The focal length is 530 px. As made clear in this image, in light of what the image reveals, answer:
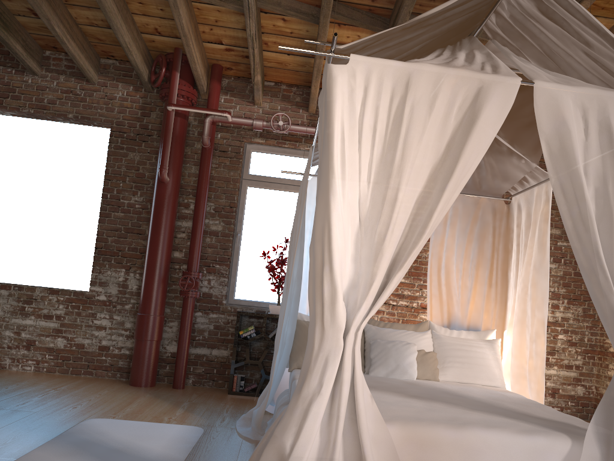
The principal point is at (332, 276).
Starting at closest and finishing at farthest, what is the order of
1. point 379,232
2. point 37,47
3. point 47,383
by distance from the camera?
point 379,232
point 47,383
point 37,47

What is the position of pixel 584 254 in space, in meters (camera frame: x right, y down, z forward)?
(1.15, -0.10, 2.43)

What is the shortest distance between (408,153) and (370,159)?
167mm

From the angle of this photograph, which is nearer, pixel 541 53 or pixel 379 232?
pixel 379 232

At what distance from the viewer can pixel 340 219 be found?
2.24 meters

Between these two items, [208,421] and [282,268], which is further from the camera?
[282,268]

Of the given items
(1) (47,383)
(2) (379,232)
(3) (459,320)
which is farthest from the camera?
(1) (47,383)

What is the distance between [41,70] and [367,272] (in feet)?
16.8

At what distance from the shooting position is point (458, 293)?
15.0 feet

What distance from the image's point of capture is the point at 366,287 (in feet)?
7.45

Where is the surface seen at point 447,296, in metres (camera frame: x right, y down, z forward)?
(0.99, 0.17, 4.58)

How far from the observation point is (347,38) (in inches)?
190

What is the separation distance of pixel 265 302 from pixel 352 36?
2.80 m

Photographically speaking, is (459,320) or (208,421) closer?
(208,421)

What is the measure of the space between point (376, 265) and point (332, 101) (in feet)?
2.37

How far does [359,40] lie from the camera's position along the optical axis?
2332mm

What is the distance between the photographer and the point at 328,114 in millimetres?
2275

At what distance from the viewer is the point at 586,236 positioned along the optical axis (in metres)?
2.39

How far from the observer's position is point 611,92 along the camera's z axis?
2.40m

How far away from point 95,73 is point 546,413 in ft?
17.7

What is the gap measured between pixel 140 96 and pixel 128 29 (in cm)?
103

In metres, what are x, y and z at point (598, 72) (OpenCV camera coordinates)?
(1.36, -1.05, 2.73)

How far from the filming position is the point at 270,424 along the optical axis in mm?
4049
